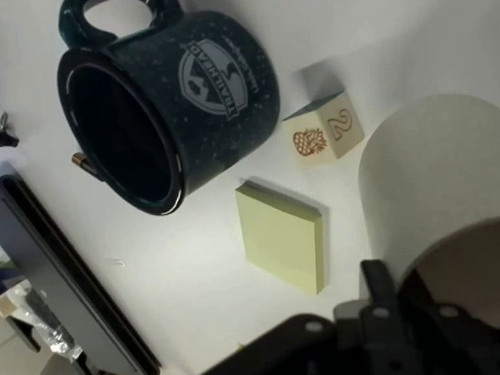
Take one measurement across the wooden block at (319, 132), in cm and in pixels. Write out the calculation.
Physical span ≈ 4.1 cm
Opposite edges: (292, 145), (357, 115)
Apparent span = √((357 - 292)² + (145 - 115)²) = 72 px
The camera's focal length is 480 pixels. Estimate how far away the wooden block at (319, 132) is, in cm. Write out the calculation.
Depth = focal length × physical span / apparent span = 480 × 4.1 / 72 = 27.3 cm
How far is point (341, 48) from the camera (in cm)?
25.7
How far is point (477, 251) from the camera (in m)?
0.214
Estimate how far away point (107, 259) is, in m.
0.691
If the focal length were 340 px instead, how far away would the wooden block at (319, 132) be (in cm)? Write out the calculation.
Depth = focal length × physical span / apparent span = 340 × 4.1 / 72 = 19.4 cm
